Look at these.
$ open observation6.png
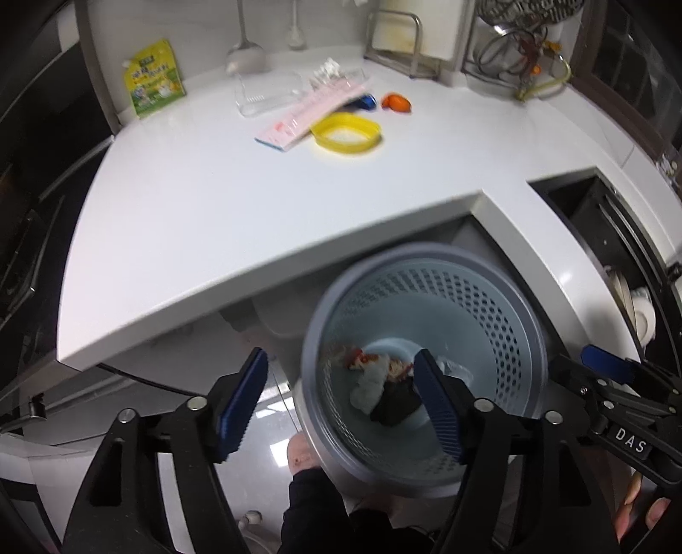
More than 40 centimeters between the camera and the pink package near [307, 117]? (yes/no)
no

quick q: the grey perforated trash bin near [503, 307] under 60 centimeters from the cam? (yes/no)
yes

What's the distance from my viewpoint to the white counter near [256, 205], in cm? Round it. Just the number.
22

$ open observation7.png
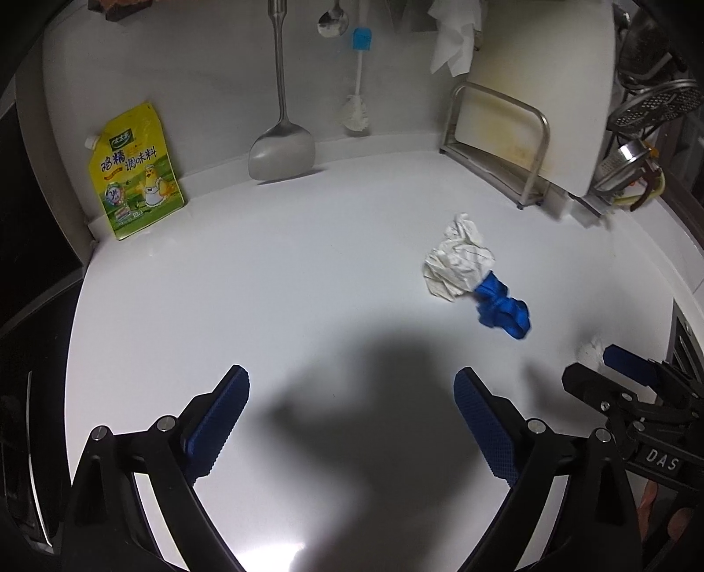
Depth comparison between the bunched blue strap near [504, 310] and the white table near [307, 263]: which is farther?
white table

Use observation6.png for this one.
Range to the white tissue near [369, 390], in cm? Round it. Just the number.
42

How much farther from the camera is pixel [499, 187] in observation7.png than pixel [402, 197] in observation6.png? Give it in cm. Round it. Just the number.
17

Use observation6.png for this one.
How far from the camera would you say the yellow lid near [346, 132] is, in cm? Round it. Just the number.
28

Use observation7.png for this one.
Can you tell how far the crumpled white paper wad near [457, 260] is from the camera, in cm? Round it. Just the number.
20

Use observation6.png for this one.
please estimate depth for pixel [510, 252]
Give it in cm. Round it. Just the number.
24

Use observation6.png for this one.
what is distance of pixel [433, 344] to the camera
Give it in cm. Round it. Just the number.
44

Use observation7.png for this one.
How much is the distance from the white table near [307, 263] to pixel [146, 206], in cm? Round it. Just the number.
27

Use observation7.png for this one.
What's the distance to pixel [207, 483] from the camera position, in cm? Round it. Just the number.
13

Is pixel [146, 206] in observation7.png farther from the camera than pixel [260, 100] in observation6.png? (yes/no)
no

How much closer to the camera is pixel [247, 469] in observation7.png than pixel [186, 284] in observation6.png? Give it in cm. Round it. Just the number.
3

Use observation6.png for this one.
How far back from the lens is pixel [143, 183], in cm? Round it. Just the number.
24

